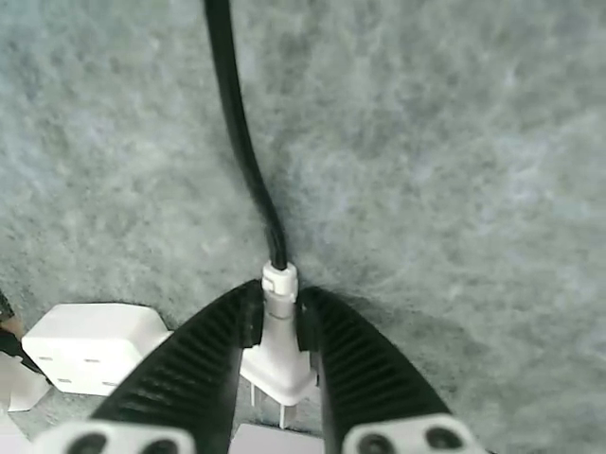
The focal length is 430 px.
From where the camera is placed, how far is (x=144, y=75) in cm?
9.0

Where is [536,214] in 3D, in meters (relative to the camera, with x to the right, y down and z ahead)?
(0.039, -0.002, 0.074)

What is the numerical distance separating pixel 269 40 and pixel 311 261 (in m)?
0.049

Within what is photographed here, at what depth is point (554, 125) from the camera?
0.215 ft

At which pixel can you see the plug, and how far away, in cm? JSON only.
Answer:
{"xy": [276, 370], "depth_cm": 11.5}

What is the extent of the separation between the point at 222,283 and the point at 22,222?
77mm

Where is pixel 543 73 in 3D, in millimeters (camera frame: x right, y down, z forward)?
(34, -23, 62)

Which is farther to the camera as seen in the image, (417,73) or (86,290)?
(86,290)

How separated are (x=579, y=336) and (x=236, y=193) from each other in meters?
0.078

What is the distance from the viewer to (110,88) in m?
0.095

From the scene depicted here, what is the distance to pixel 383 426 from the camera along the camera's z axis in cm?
7.5

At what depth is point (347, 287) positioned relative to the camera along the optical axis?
0.334 ft

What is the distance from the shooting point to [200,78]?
85mm

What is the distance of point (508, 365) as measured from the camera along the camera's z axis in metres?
0.096

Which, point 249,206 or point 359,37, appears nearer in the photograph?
point 359,37

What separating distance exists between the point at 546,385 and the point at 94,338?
0.127 m

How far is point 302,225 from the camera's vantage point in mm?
96

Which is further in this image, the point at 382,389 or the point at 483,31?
the point at 382,389

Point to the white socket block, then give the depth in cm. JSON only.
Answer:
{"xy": [90, 345], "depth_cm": 13.5}
